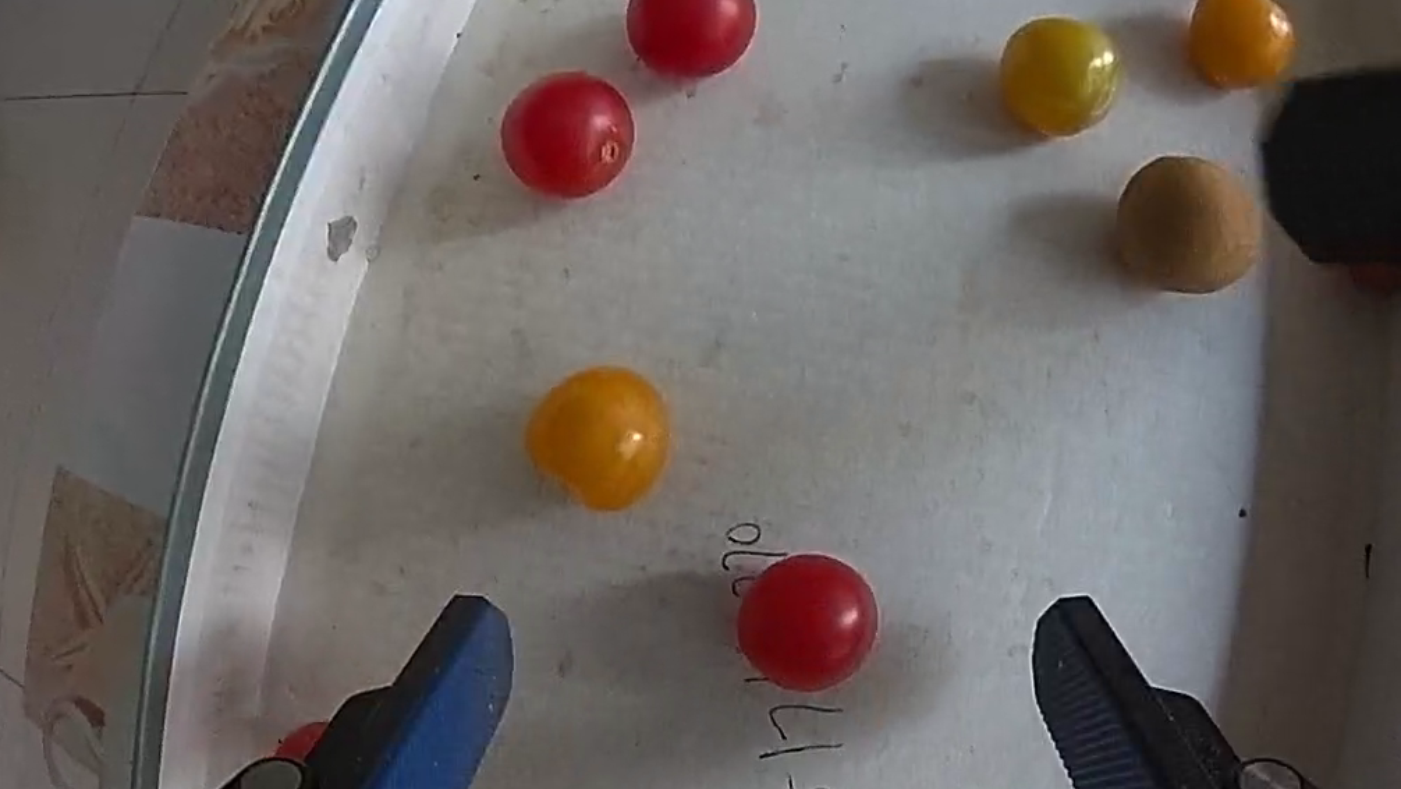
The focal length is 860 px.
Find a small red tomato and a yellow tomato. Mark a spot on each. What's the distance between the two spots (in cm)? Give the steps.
Small red tomato: pixel (566, 135), depth ≈ 13.3 cm
Yellow tomato: pixel (596, 431), depth ≈ 12.1 cm
Gap across the image ≈ 4.8 cm
Depth gap = 13.3 - 12.1 = 1.2 cm
Distance = √(gap across the image² + depth gap²) = √(4.8² + 1.2²) = 4.9 cm
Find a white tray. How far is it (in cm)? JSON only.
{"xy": [890, 331], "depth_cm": 14.2}
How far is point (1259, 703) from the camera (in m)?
0.128
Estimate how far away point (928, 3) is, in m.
0.157
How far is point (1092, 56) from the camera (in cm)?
13.3
